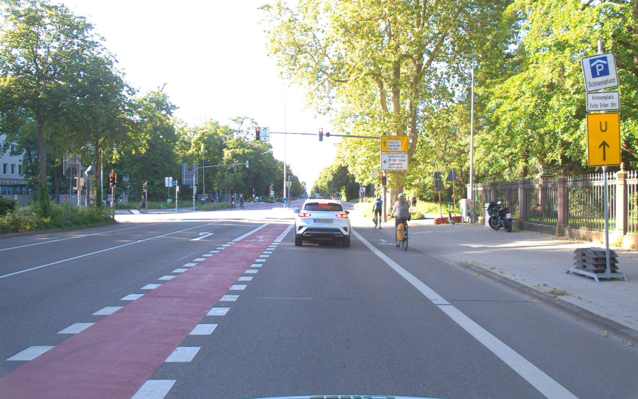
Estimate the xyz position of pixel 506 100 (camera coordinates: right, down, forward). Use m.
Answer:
(7.22, -3.62, 21.20)

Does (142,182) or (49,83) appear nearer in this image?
(49,83)

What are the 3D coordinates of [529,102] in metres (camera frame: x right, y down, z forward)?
(7.30, -3.17, 19.04)

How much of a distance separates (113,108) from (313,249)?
21.6 metres

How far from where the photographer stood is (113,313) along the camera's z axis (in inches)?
280

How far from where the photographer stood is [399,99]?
1532 inches

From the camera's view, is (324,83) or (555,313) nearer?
(555,313)

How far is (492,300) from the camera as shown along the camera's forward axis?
8261 millimetres

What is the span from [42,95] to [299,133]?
52.3ft

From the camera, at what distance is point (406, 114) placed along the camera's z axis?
37246 millimetres

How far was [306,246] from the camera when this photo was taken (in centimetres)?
1731

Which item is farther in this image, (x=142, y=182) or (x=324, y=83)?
(x=142, y=182)

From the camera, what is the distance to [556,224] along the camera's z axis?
1931 cm

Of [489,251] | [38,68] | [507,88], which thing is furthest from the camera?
[38,68]

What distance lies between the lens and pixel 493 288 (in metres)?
9.62

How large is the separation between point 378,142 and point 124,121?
58.0 ft

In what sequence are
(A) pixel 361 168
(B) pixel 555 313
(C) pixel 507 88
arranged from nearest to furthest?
(B) pixel 555 313 → (C) pixel 507 88 → (A) pixel 361 168

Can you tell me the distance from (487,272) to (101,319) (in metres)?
7.67

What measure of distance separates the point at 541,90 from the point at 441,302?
45.5 feet

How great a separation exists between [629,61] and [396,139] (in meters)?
19.0

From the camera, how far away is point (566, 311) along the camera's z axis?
759 cm

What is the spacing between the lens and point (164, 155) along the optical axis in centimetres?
7604

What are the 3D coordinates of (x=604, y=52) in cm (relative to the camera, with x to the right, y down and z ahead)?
(507, -247, 969)
